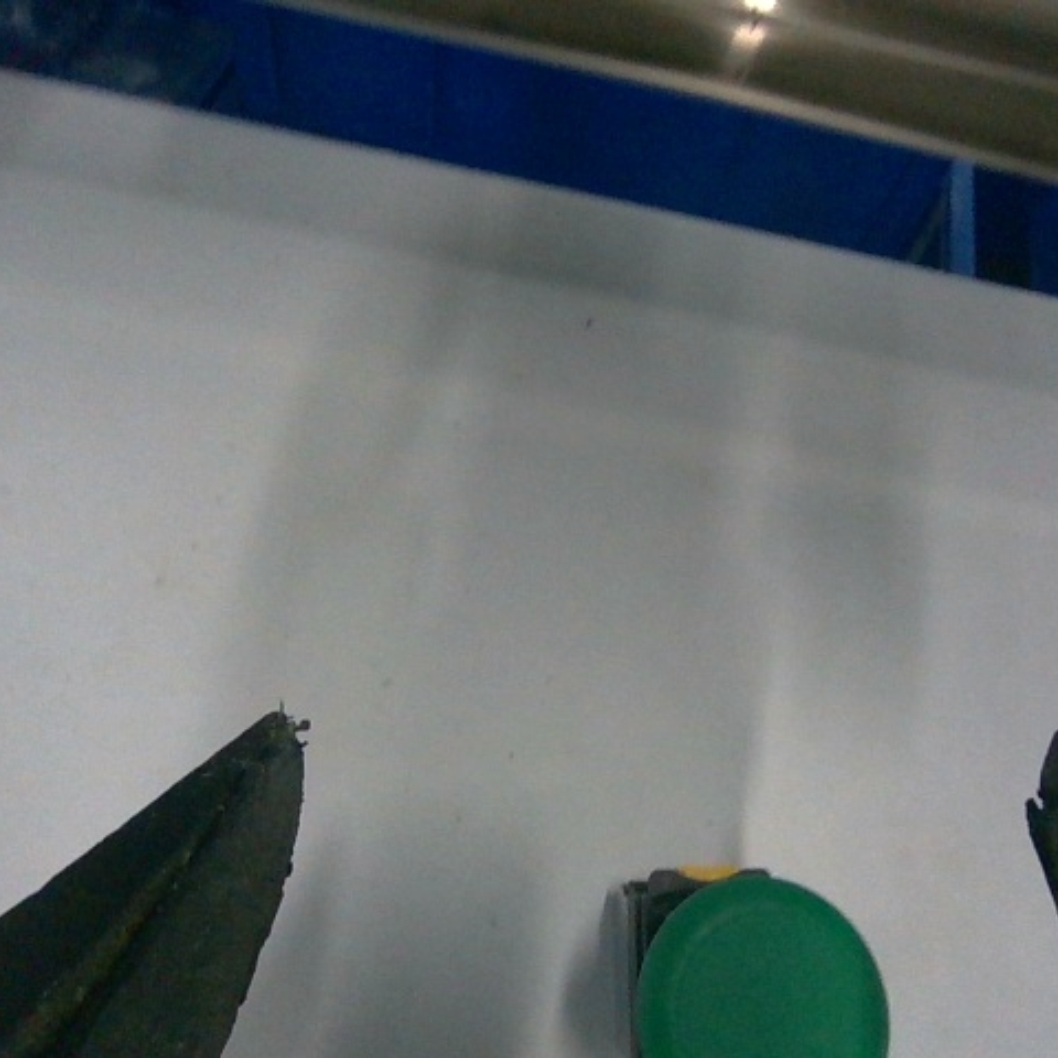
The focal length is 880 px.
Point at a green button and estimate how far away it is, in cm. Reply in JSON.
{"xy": [759, 970], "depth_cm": 11.5}
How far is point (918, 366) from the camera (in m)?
0.285
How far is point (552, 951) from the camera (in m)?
0.200
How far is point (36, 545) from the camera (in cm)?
22.7
